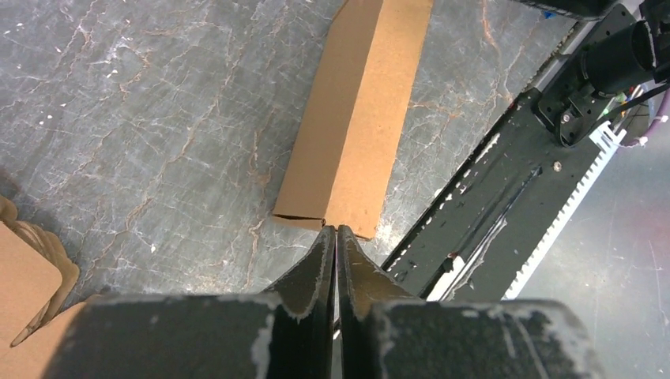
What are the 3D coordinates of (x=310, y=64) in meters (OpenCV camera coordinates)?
(-0.028, -0.120, 0.326)

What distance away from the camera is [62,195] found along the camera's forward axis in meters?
0.266

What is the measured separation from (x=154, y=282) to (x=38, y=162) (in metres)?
0.129

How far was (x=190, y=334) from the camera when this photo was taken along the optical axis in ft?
0.103

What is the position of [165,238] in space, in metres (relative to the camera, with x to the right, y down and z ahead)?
(-0.145, 0.040, 0.282)

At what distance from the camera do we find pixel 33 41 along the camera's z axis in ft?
0.890

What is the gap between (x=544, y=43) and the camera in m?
0.397

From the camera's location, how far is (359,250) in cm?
11.3

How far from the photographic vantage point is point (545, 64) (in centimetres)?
39.5

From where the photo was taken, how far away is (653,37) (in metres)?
0.321

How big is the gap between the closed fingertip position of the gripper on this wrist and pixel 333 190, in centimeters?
3.7

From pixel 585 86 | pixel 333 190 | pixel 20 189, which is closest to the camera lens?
pixel 333 190

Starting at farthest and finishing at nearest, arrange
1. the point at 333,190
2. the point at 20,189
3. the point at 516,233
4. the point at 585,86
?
1. the point at 585,86
2. the point at 516,233
3. the point at 20,189
4. the point at 333,190

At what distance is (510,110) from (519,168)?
0.067 metres

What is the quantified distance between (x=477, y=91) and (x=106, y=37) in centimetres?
35.6

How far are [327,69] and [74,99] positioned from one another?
0.678 feet

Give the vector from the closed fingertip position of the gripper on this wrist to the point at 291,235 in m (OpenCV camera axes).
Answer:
(-0.041, 0.022, 0.157)

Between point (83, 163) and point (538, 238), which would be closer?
point (83, 163)

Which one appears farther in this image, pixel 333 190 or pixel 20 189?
pixel 20 189

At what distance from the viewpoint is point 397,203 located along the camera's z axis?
334mm

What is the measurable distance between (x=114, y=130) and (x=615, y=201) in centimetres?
52.6

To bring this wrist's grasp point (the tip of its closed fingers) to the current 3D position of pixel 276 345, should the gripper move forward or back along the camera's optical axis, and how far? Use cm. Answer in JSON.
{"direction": "back", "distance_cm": 11.5}

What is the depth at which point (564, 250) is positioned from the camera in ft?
1.227

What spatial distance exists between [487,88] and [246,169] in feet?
0.889

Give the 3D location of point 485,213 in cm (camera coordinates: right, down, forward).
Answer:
(15.1, 2.4, 35.6)

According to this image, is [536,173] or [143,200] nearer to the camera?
[143,200]

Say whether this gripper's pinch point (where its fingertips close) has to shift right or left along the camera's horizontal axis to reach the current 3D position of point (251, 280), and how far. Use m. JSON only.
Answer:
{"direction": "left", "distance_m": 0.075}
